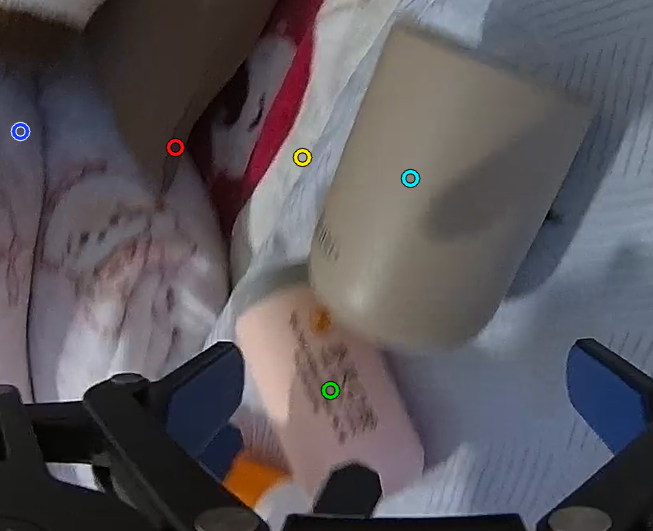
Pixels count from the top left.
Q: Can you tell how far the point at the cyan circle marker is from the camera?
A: 7.0 inches
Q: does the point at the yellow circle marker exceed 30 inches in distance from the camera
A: No
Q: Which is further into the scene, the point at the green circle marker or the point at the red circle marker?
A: The point at the red circle marker
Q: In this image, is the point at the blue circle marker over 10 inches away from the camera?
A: Yes
